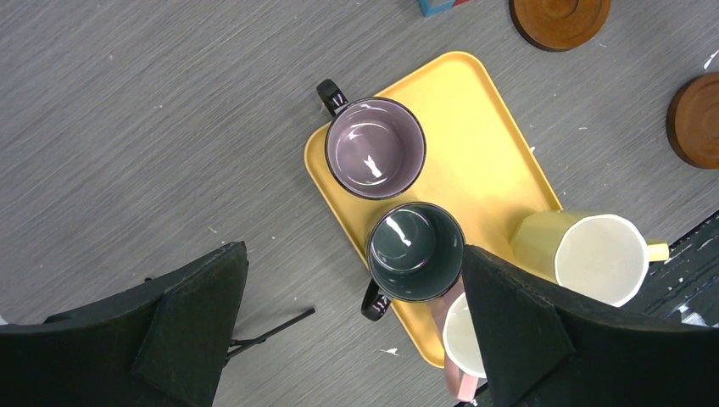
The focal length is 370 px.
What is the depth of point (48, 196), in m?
0.397
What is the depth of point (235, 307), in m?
0.136
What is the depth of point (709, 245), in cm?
43.1
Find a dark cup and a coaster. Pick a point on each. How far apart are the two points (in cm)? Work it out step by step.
Dark cup: pixel (415, 242), depth ≈ 40.2 cm
Coaster: pixel (558, 25), depth ≈ 40.0 cm
Difference across the image ≈ 28.6 cm
Depth difference = 40.2 − 40.0 = 0.2 cm
Distance = √(difference across the image² + depth difference²) = √(28.6² + 0.2²) = 28.6 cm
